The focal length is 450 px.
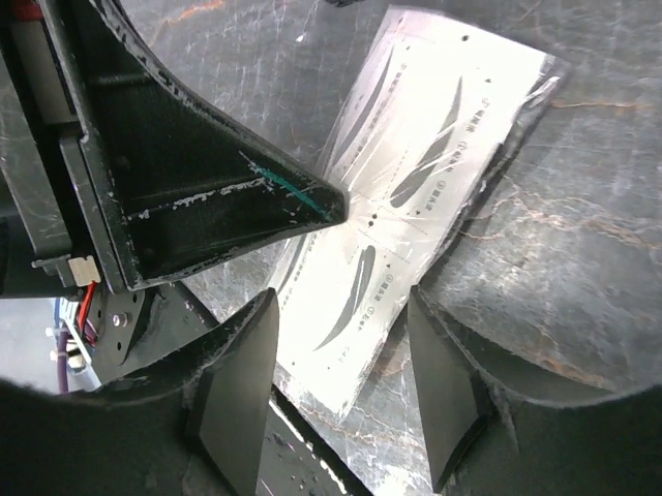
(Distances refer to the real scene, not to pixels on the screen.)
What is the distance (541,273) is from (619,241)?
0.025 meters

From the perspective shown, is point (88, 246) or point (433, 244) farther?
point (433, 244)

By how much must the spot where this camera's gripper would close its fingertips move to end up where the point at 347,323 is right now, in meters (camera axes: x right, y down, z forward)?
(0.003, 0.017, 0.050)

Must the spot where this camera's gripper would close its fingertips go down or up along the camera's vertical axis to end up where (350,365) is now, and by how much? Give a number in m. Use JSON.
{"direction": "down", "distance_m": 0.035}

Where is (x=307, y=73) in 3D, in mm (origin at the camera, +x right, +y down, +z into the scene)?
(-11, -87, 224)

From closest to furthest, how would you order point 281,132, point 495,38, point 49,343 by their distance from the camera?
point 495,38 → point 281,132 → point 49,343

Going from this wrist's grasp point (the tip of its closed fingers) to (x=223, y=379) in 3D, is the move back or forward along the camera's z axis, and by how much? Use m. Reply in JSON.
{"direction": "back", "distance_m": 0.067}

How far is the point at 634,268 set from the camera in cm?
12.9

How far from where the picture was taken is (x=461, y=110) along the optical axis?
0.165 meters

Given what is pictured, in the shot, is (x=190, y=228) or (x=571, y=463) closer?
(x=571, y=463)

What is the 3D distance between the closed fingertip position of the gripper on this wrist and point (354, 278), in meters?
0.049

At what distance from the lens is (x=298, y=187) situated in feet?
0.536

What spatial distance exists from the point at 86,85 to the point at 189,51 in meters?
0.203

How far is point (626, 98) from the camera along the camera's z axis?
132 millimetres

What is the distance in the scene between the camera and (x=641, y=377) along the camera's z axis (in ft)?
0.414

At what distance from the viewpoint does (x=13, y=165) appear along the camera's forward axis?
123mm

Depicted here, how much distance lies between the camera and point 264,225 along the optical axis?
0.163 m

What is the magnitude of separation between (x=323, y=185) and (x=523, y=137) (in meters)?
0.073

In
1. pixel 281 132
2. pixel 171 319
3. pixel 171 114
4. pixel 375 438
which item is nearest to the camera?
pixel 171 114

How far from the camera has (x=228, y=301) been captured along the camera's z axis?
25.7cm

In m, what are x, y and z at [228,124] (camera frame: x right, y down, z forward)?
(-0.032, -0.039, 0.142)

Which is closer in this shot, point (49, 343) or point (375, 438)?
point (375, 438)

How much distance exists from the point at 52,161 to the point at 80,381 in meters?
0.305

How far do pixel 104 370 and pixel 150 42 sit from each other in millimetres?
247

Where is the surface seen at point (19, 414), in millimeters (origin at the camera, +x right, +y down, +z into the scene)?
(-25, 14, 37)

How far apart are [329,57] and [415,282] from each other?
0.117 meters

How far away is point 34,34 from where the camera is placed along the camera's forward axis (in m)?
0.117
